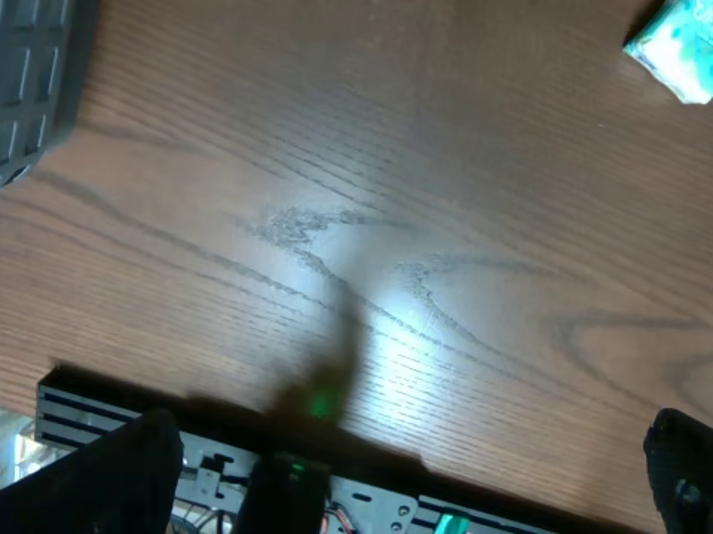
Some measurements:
Q1. Fingertips to the packet: how far?
[A] 26.2 cm
[B] 14.3 cm
[C] 48.0 cm
A1. [A]

